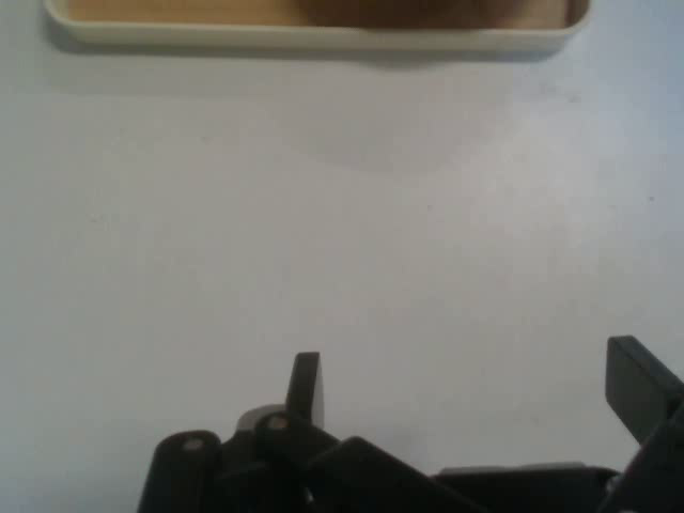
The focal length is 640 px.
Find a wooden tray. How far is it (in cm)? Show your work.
Pixel: (538, 26)
Edge pixels: (62, 25), (580, 25)
Size in pixels = 580 - 62 = 518 px
Physical size: about 27.6 cm
Distance from the camera = focal length * physical size / size in pixels = 640 * 27.6 / 518 = 34.1 cm
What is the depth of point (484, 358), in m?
0.351
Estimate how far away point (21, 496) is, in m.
0.335
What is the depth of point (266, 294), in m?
0.350
